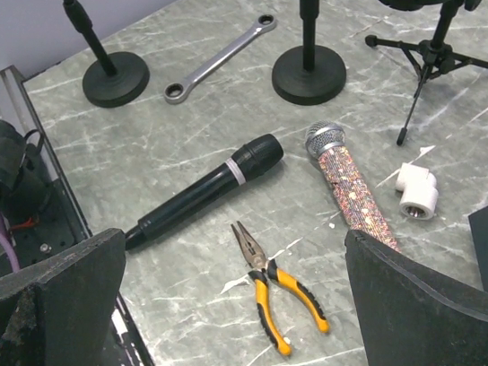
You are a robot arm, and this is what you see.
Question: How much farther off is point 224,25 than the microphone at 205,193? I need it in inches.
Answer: 7.3 inches

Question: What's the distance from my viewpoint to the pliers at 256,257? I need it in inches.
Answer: 17.8 inches

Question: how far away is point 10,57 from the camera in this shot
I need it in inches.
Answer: 26.7 inches

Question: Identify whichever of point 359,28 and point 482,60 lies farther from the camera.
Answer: Point 359,28

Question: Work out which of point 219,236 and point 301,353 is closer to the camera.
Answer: Point 301,353

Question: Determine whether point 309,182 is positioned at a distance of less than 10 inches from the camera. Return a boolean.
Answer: False

